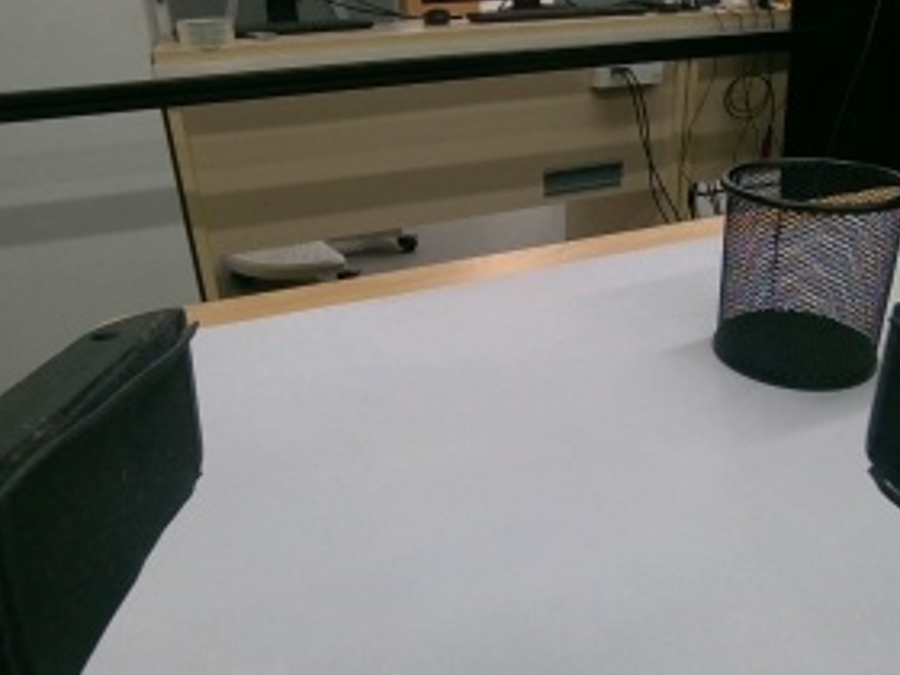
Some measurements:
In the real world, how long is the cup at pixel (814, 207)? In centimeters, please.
12.6cm
